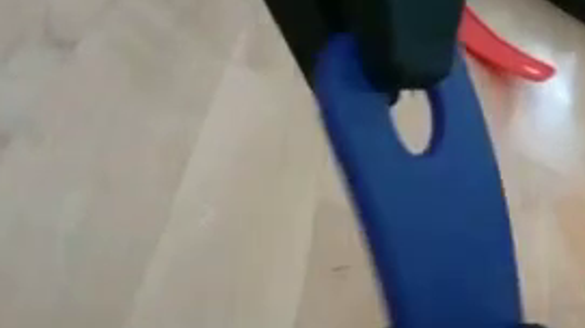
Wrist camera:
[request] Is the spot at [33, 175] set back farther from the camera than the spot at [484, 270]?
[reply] Yes.
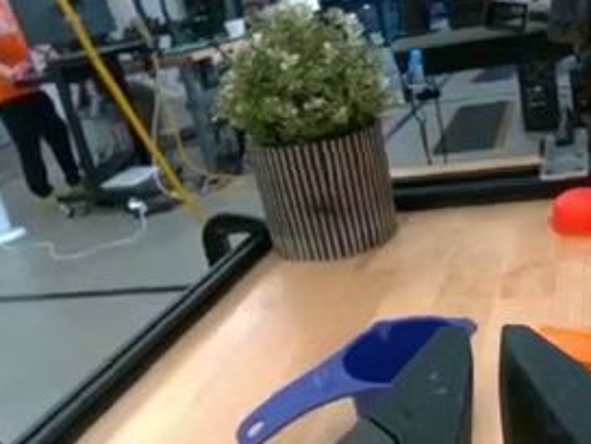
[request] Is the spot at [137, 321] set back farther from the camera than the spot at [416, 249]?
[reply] Yes.
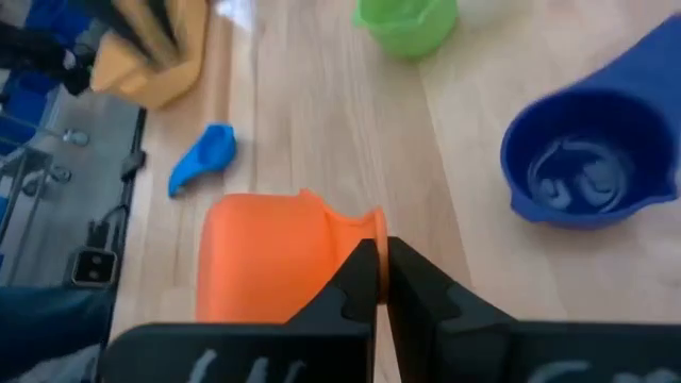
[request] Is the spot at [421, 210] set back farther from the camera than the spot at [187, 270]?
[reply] No.
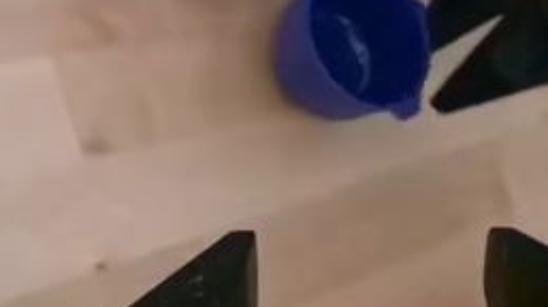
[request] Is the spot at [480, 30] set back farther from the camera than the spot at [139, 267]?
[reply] Yes.
